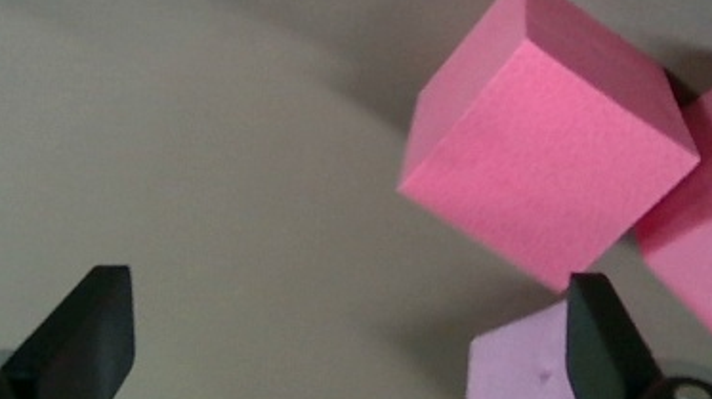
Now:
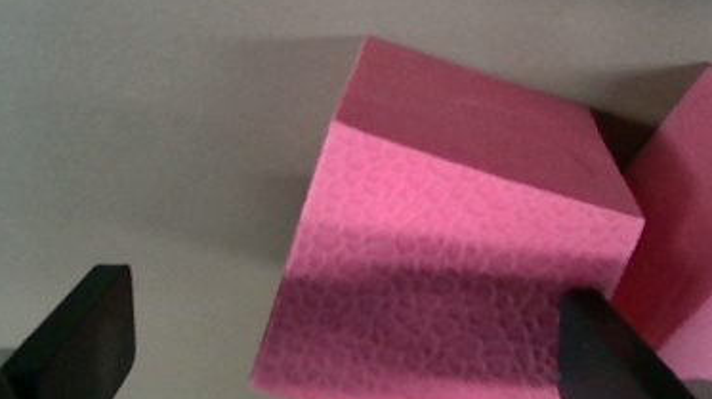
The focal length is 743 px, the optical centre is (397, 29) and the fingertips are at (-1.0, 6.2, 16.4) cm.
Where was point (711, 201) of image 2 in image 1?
out of view
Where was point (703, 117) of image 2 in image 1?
out of view
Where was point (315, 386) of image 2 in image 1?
[446, 202]
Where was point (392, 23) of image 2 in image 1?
out of view
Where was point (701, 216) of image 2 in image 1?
out of view
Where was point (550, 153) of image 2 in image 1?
[646, 96]
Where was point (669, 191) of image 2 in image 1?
[705, 140]
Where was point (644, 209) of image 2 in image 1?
[699, 151]
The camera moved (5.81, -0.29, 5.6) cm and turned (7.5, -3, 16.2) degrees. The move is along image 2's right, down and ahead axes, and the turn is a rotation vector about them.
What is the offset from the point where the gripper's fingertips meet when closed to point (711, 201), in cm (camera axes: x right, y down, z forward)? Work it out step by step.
Same point in image 1: out of view, so can't triangulate
Depth ≈ 14.7 cm
Right of the camera = (x − centre x) × depth ÷ focal length = (711 − 397) × 14.7 ÷ 743 = 6.2 cm
Down from the camera = (y − centre y) × depth ÷ focal length = (201 − 29) × 14.7 ÷ 743 = 3.4 cm
From the fingertips = (right, down, depth) − fingertips = (6.2, 3.4, 14.7) − (-1.0, 6.2, 16.4) = (7.2, -2.8, -1.7) cm
Is that point where the fingertips would close? no
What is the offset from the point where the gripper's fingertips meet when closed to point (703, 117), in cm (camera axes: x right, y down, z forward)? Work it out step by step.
Same point in image 1: out of view, so can't triangulate
Depth ≈ 17.0 cm
Right of the camera = (x − centre x) × depth ÷ focal length = (703 − 397) × 17.0 ÷ 743 = 7.0 cm
Down from the camera = (y − centre y) × depth ÷ focal length = (117 − 29) × 17.0 ÷ 743 = 2.0 cm
From the fingertips = (right, down, depth) − fingertips = (7.0, 2.0, 17.0) − (-1.0, 6.2, 16.4) = (8.0, -4.2, 0.6) cm
Is that point where the fingertips would close? no
